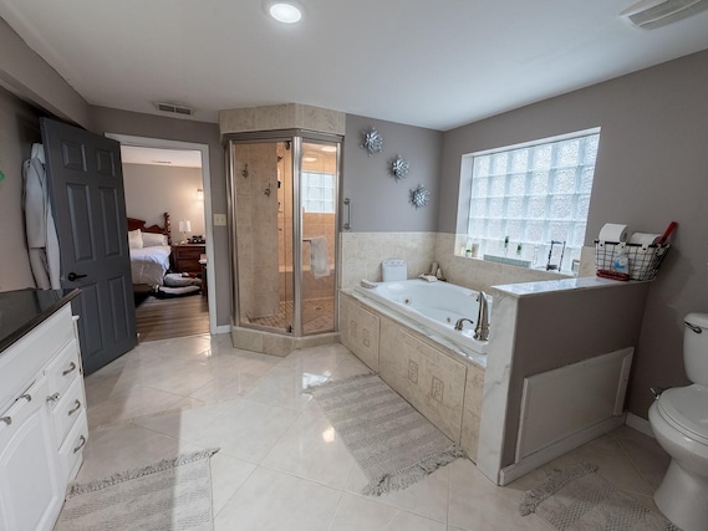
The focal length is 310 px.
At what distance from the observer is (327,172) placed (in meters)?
2.96

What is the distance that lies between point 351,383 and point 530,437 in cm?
123

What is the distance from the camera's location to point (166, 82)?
2.28m

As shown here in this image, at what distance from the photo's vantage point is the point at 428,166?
3415 mm

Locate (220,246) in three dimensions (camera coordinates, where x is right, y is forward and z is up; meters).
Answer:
(-1.43, 3.37, 0.20)

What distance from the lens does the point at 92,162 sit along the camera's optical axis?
2.55 m

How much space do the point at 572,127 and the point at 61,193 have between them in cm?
374

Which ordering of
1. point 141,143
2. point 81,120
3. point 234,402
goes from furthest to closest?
point 141,143 → point 81,120 → point 234,402

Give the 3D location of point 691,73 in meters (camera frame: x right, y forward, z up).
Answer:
(1.86, 1.71, 1.05)

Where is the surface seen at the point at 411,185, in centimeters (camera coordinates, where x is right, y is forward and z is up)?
(62, 335, 85)

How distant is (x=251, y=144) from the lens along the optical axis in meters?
2.93

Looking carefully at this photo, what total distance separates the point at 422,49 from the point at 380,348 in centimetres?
204

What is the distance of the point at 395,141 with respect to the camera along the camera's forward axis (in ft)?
10.4

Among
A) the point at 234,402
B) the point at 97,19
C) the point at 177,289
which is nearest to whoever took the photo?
the point at 97,19

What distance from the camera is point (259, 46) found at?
1767 millimetres

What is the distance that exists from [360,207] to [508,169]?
1440 mm

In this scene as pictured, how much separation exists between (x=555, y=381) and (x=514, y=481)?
54 cm

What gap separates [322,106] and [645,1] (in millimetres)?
2075

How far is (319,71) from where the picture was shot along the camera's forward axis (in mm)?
2055

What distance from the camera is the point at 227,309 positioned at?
3495 millimetres

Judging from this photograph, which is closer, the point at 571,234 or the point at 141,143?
the point at 571,234

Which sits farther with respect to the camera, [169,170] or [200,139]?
[169,170]
